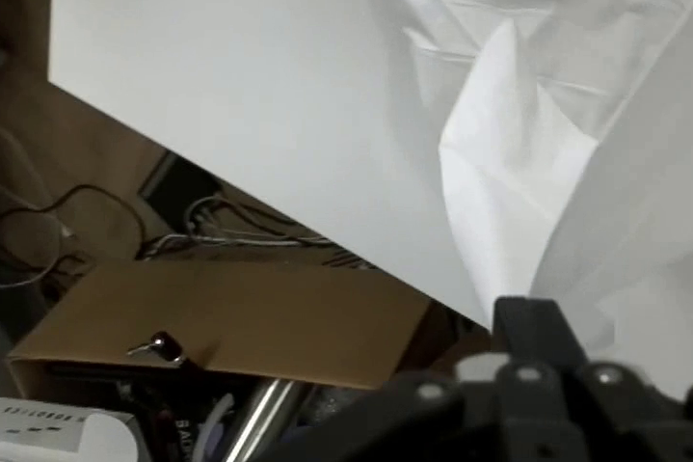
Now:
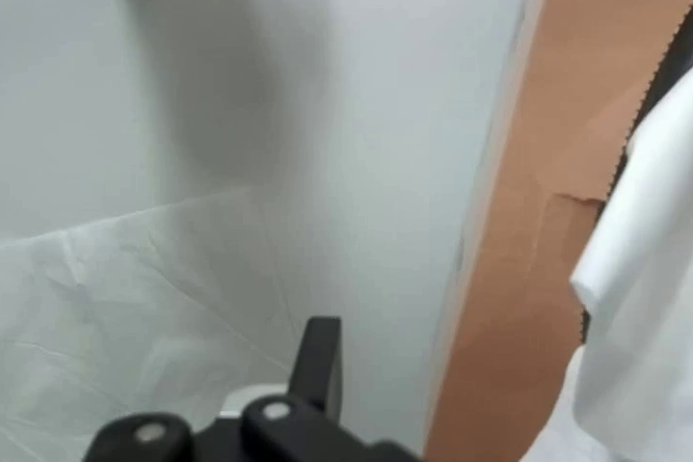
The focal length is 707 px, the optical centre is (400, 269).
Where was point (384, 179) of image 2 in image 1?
out of view
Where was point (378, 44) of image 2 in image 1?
out of view
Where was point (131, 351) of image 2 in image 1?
out of view
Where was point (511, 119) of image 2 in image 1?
out of view
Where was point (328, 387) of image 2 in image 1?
on the gripper
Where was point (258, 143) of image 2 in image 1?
out of view
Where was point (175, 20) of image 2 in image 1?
out of view
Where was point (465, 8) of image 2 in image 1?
out of view
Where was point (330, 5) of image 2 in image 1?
out of view
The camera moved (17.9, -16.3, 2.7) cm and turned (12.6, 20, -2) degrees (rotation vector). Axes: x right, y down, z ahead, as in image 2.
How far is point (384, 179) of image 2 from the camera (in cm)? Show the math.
Same point in image 1: out of view, so can't triangulate
Estimated depth ≈ 35.7 cm
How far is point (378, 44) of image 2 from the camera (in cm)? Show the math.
Same point in image 1: out of view, so can't triangulate
Estimated depth ≈ 34.0 cm
